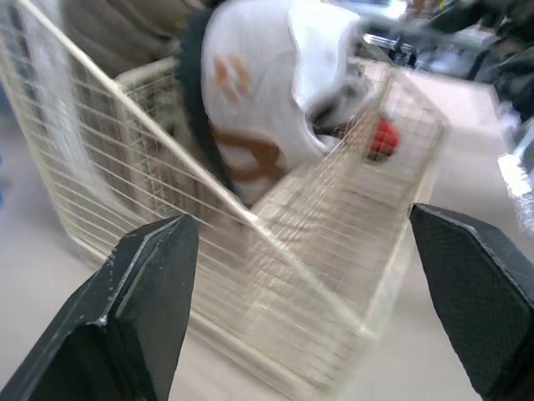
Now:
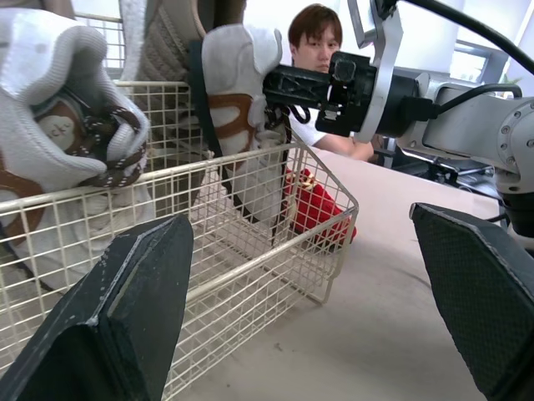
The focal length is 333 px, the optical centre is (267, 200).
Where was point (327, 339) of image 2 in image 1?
hidden
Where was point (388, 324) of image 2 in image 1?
hidden
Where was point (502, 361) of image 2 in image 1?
on the gripper
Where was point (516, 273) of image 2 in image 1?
on the gripper
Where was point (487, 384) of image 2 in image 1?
on the gripper
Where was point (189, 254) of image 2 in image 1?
on the gripper
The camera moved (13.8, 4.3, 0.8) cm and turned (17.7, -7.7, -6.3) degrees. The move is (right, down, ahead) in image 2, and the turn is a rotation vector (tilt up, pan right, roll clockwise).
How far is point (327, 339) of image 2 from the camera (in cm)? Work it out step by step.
Same point in image 1: hidden, so can't triangulate
Estimated depth: about 26.9 cm
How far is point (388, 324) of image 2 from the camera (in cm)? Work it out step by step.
Same point in image 1: hidden, so can't triangulate
Estimated depth: about 29.3 cm
